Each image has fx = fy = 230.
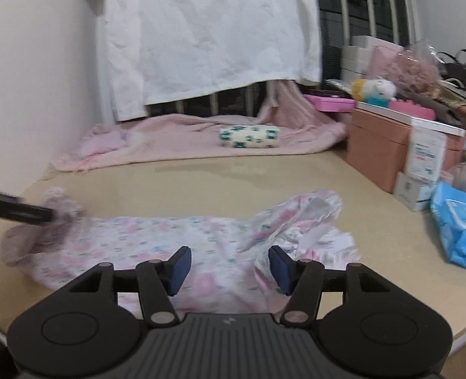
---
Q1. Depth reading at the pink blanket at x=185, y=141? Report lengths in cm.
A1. Depth: 63.2 cm.

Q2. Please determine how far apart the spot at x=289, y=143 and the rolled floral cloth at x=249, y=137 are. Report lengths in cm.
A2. Looks like 11.0 cm.

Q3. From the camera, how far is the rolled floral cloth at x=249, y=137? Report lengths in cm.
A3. Roughly 54.1 cm.

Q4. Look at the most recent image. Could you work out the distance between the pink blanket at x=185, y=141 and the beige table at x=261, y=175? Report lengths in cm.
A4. They're about 29.7 cm apart.

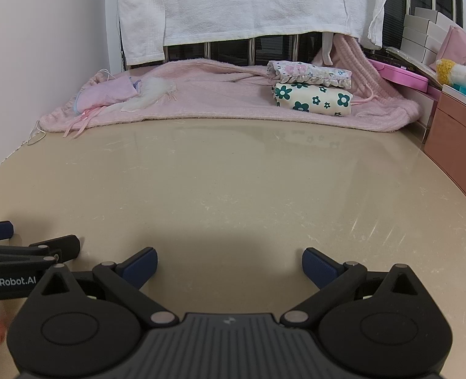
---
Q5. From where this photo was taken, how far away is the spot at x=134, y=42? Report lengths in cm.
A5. I'd estimate 49.5 cm.

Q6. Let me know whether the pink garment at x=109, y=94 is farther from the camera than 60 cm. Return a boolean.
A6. false

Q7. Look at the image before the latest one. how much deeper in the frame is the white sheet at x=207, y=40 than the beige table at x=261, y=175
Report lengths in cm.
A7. Roughly 22.0 cm.

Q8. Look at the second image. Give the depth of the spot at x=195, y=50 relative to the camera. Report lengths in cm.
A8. That's 58.7 cm.

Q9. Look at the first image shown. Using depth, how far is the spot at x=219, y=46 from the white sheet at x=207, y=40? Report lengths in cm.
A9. About 5.0 cm, straight-line.

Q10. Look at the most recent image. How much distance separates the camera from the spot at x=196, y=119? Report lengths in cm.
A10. 37.6 cm, roughly.

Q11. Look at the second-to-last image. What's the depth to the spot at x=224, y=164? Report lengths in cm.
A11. Maybe 48.9 cm.

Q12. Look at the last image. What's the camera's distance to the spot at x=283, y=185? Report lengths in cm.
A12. Close to 23.1 cm.

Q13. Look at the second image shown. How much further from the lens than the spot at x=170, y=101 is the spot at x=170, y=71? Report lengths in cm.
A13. It's 13.1 cm farther away.

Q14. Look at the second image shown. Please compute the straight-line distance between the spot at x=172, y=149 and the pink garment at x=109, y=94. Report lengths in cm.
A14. approx 28.5 cm

